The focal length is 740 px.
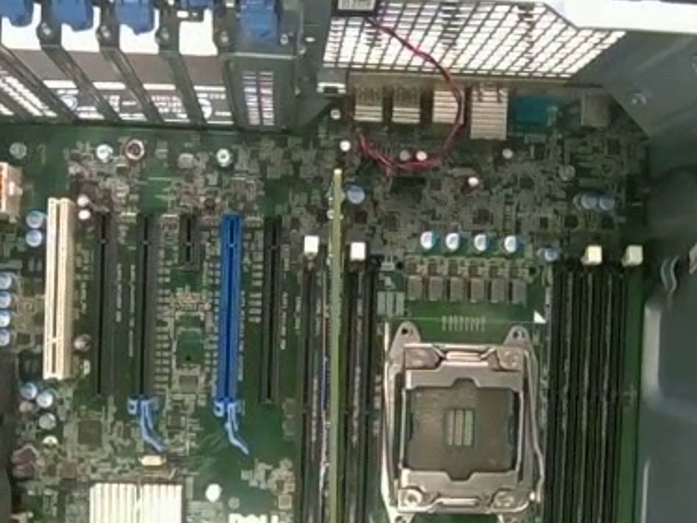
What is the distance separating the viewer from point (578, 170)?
14.95 inches

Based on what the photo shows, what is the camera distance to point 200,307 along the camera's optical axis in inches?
14.02

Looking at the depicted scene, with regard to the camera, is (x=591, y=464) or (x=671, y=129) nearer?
(x=671, y=129)

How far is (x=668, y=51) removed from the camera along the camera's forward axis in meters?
0.27

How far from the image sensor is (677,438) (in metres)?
0.34

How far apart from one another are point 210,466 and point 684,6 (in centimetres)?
27.1

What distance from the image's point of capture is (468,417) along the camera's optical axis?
36.2 centimetres

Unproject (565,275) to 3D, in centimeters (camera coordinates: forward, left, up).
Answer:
(37.3, -10.7, -0.8)

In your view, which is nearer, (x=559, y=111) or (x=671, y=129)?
(x=671, y=129)

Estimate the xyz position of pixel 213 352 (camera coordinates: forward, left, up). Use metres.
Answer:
(0.355, 0.066, -0.045)

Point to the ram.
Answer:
(335,339)

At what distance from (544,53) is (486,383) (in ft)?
0.50

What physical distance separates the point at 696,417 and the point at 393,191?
17.2cm

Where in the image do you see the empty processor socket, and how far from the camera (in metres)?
(462, 426), 0.362 metres

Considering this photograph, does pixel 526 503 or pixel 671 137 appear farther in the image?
pixel 526 503

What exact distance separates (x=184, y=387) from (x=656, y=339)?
9.17 inches

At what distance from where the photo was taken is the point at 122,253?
1.158 feet

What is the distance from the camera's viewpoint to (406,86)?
0.35m

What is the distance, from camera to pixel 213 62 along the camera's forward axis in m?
0.27
